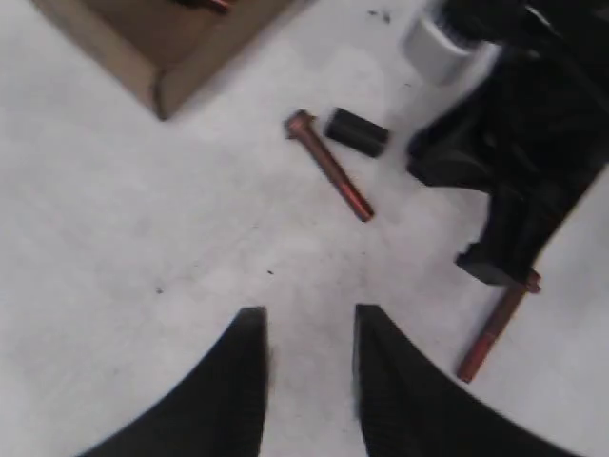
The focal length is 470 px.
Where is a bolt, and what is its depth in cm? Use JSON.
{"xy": [331, 171], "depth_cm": 26.8}
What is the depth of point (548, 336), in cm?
28.1
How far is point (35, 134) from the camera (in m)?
0.237
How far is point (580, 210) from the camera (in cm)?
30.6
